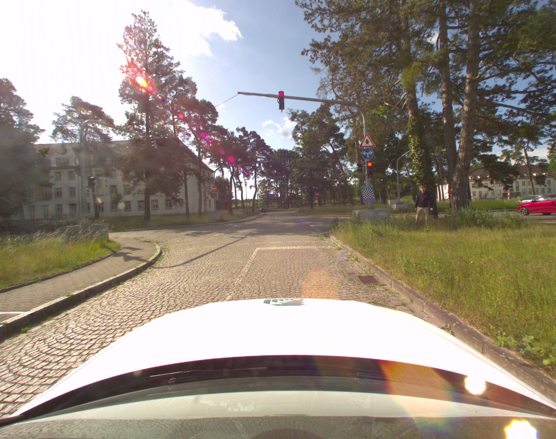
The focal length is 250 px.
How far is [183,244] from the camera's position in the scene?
12.1 metres

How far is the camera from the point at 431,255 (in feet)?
16.7

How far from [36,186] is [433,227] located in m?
36.1

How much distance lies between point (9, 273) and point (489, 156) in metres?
44.6

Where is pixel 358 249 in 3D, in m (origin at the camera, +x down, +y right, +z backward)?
(0.90, 2.45, -7.62)

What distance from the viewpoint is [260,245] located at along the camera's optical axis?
9809mm

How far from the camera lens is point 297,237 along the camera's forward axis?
11.9 metres

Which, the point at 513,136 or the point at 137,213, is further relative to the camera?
the point at 137,213

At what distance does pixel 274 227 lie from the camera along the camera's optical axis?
1793 centimetres

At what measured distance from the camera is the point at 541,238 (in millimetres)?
6237

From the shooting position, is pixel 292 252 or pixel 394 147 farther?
pixel 394 147

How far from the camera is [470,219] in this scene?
893 cm

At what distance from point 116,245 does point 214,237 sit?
14.8ft

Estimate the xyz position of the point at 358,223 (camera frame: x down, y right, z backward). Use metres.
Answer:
(0.17, 3.50, -10.79)

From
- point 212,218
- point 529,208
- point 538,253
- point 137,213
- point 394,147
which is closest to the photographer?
point 538,253

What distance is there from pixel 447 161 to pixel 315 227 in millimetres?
8115

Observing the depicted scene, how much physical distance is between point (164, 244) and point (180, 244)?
4.00ft

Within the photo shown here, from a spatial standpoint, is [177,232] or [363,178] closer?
[177,232]

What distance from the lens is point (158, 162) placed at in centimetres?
2702

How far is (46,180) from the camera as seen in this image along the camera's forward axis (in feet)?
95.5

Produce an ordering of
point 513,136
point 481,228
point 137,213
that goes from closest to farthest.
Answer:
1. point 481,228
2. point 513,136
3. point 137,213

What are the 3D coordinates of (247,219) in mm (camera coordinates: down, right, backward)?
(-89, -4179, -33723)

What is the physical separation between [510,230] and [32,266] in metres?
13.2
